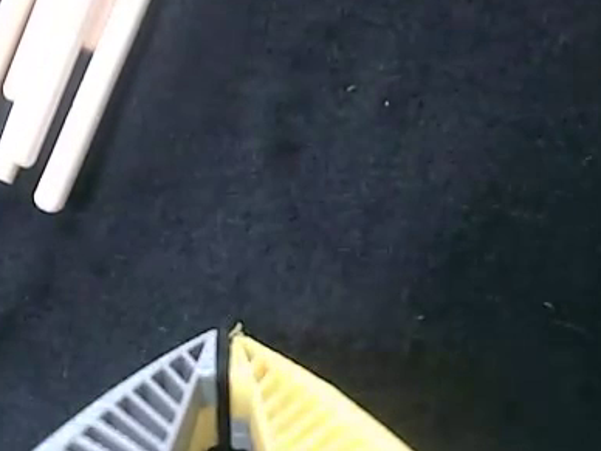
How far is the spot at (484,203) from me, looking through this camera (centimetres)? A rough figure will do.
15 centimetres
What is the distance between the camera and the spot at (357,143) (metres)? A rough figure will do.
0.15 metres
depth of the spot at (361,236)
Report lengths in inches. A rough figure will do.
6 inches
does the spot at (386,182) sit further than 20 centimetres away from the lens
no
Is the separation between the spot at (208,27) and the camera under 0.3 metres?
yes
